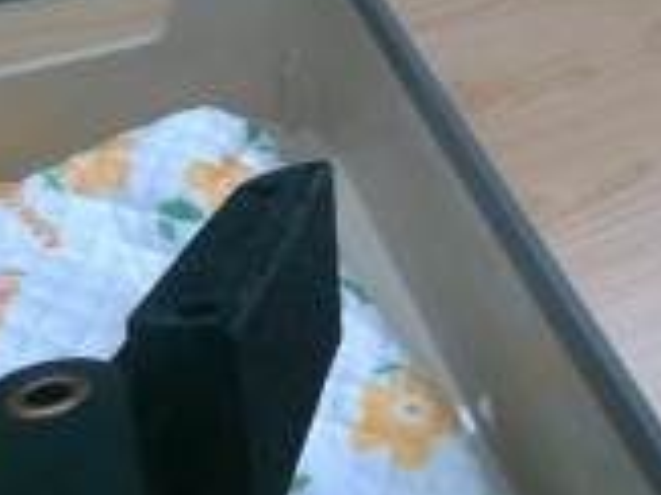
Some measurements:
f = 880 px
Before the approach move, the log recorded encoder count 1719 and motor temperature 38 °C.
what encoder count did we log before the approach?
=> 1719 counts
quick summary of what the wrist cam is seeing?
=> A black gripper part is over a grey bin with a floral quilted cloth inside, and there's a light wood-look surface outside the bin.
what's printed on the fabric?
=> It has yellow-orange flowers with green leaves on a white background.
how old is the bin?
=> Can't tell from the photo.
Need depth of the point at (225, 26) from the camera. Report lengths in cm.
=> Roughly 31.4 cm.
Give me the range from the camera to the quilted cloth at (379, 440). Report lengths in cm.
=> Roughly 24.1 cm.
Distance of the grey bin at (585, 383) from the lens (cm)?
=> Roughly 19.4 cm.
